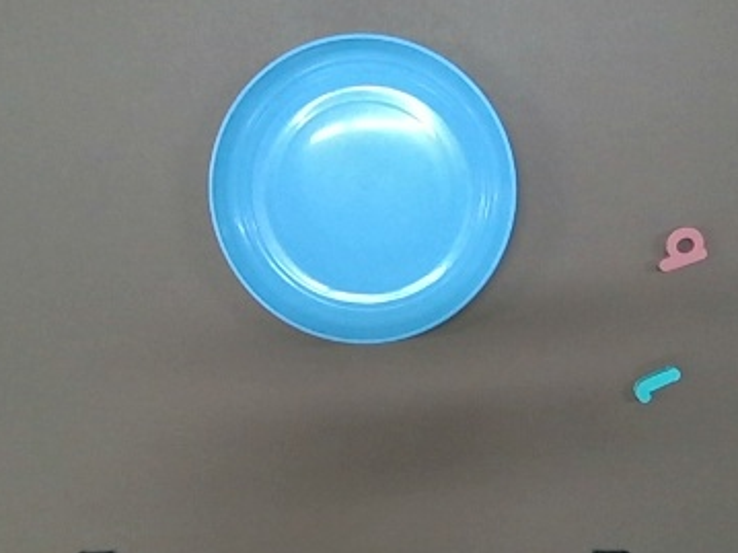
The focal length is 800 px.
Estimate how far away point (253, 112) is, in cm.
51.5
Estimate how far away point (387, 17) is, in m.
0.518
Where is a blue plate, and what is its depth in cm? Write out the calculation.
Pixel: (362, 167)
Opposite edges: (362, 35), (362, 342)
Span in pixels = 342 - 35 = 307 px
True span ~ 19.8 cm
Depth = focal length * true span / span in pixels = 800 * 19.8 / 307 = 51.6 cm
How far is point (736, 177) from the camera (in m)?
0.525
